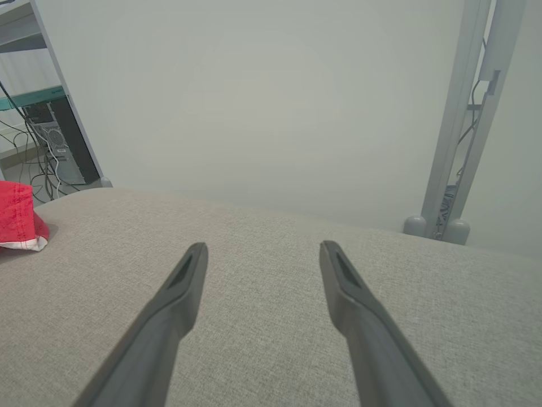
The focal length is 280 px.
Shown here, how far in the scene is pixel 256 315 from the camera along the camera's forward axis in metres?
0.209

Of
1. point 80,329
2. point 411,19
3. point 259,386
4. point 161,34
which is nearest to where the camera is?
point 259,386

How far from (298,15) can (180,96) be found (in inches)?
12.56

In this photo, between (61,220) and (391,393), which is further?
(61,220)

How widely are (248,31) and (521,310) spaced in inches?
22.84

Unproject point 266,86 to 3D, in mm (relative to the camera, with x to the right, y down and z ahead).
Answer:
(-10, -234, 579)

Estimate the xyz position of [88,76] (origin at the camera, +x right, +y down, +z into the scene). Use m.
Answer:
(-0.498, -0.345, 0.753)

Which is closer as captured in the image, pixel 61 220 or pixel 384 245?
pixel 384 245

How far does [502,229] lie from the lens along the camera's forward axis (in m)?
0.515

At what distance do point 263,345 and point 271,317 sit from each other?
0.079 feet

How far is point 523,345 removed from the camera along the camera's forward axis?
176 mm

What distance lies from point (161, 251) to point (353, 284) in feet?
0.858

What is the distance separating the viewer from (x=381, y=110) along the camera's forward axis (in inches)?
20.28

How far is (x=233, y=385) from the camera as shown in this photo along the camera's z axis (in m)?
0.163

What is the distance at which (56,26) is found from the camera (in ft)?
2.335

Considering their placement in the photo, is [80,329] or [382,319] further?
[80,329]

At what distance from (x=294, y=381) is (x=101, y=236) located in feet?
0.981

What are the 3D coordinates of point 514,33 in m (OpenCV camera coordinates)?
(0.342, -0.239, 0.403)

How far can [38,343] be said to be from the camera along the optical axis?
0.200 metres

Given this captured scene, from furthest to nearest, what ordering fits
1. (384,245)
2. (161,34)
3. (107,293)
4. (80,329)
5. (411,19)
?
(161,34)
(411,19)
(384,245)
(107,293)
(80,329)

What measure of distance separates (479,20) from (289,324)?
1.641 ft

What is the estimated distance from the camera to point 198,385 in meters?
0.163

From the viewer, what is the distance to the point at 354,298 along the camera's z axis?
7.7 centimetres
